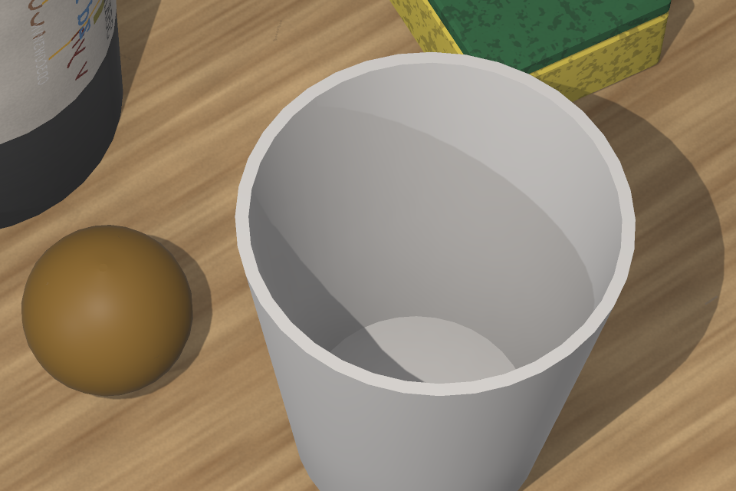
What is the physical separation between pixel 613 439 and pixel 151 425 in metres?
0.12

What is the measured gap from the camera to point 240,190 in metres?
0.66

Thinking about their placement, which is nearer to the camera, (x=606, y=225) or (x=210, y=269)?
(x=606, y=225)

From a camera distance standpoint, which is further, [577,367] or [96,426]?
[96,426]

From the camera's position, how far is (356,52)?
80.5 centimetres

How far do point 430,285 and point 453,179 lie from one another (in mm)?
43

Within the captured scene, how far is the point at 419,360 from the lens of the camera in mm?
752

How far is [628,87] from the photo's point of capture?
80.1cm

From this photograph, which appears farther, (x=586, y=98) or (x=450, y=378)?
(x=586, y=98)

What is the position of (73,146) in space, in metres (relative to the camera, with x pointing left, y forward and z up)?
(0.076, 0.763, 0.026)

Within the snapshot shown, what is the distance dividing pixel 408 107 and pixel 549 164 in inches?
1.41

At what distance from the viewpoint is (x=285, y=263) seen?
70.4cm

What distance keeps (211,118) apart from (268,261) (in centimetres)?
11.3

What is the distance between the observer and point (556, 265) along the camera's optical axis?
27.99 inches

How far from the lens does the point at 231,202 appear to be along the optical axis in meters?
0.78

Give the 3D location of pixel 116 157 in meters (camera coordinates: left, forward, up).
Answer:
(0.067, 0.786, 0.023)

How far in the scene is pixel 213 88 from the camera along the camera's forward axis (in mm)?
798
